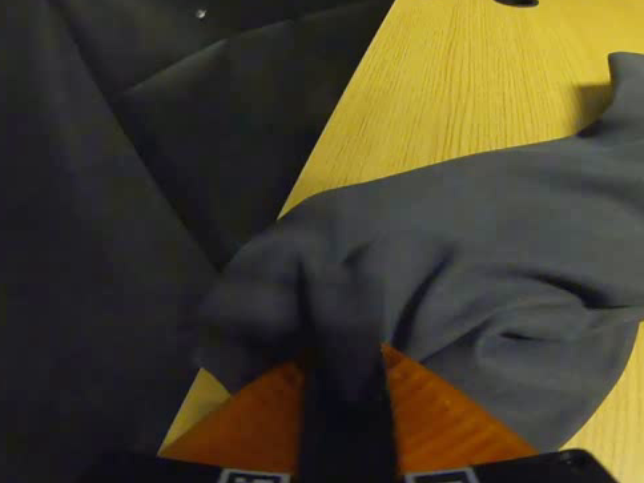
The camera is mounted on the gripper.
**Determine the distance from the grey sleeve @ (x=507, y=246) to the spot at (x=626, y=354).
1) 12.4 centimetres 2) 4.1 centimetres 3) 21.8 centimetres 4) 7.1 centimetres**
4

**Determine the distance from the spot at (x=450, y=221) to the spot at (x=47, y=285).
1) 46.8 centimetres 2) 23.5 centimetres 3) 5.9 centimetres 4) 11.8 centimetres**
1

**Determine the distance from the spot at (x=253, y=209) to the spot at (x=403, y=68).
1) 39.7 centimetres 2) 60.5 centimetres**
1

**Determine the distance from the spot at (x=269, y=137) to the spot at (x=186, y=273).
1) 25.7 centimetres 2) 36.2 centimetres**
1

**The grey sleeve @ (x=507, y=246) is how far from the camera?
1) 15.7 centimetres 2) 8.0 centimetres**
1

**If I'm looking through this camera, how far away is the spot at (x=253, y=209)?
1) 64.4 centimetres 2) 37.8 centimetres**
1

